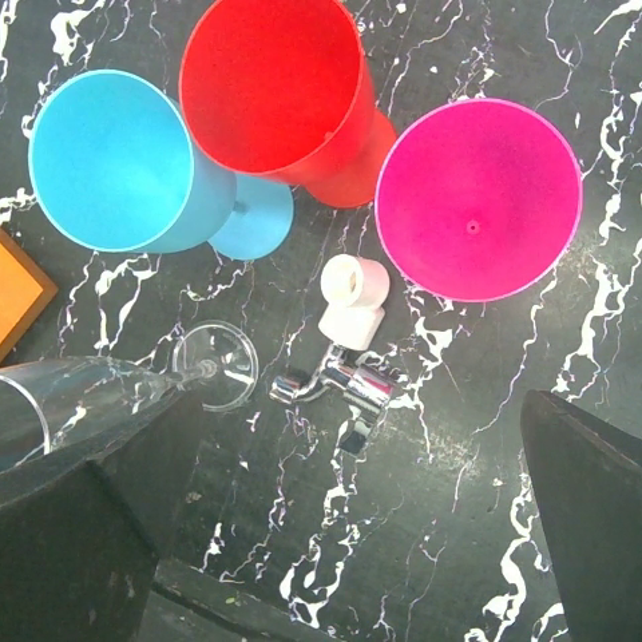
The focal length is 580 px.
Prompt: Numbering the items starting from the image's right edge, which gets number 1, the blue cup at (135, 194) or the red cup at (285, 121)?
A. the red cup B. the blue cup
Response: A. the red cup

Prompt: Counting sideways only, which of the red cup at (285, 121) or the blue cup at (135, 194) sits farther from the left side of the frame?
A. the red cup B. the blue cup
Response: A. the red cup

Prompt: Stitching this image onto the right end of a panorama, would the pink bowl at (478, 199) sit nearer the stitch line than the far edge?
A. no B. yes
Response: A. no

